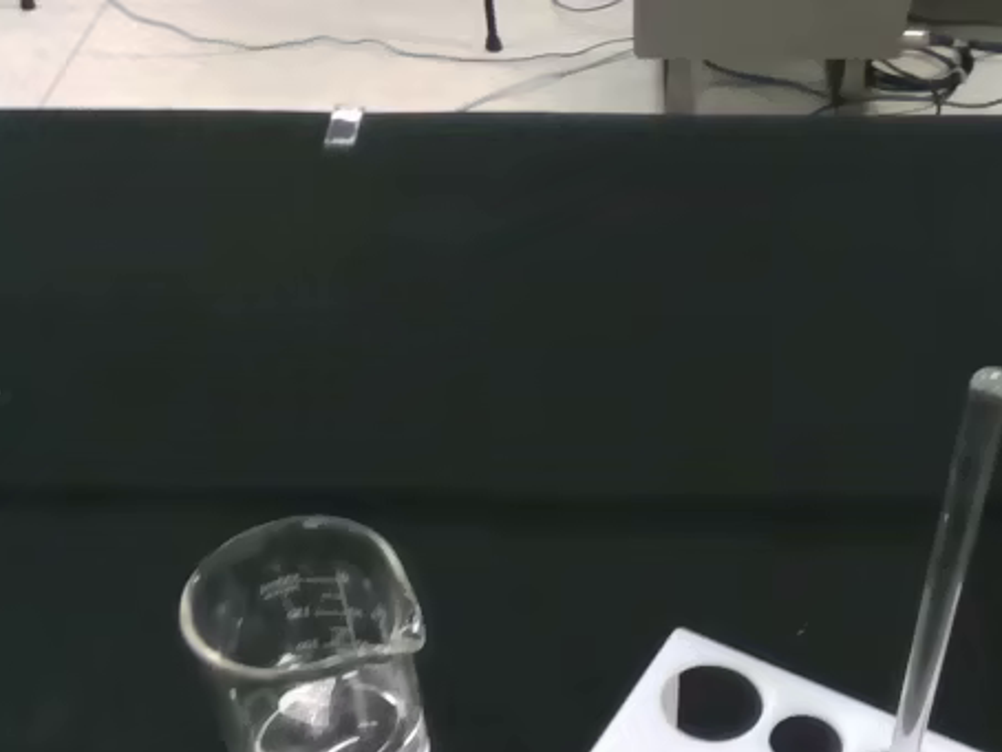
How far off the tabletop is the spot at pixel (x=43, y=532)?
About 0.0 cm
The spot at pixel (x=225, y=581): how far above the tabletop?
About 8.7 cm
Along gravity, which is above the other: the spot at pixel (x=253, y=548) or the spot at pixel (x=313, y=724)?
The spot at pixel (x=253, y=548)
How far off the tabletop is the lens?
About 40.9 cm
